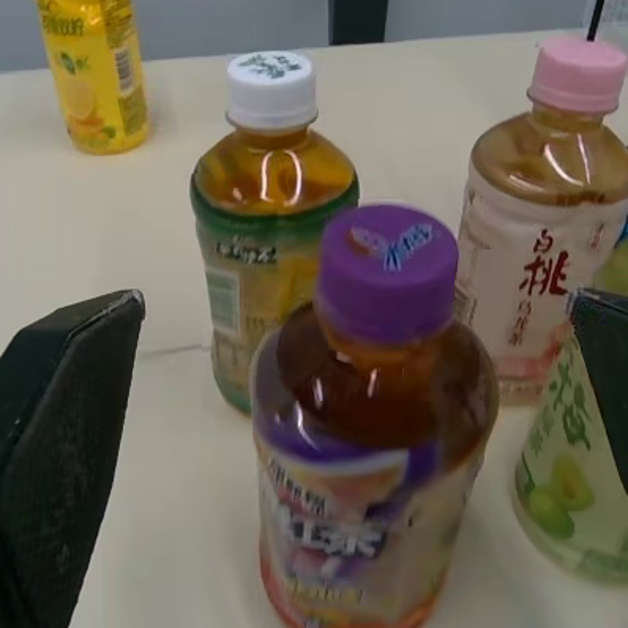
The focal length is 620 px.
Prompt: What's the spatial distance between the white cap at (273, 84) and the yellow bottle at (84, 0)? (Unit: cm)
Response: 26.1 centimetres.

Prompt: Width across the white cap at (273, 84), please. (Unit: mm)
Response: 28 millimetres.

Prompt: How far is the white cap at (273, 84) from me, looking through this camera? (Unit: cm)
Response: 19.6 centimetres.

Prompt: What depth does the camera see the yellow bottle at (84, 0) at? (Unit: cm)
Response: 39.5 centimetres.

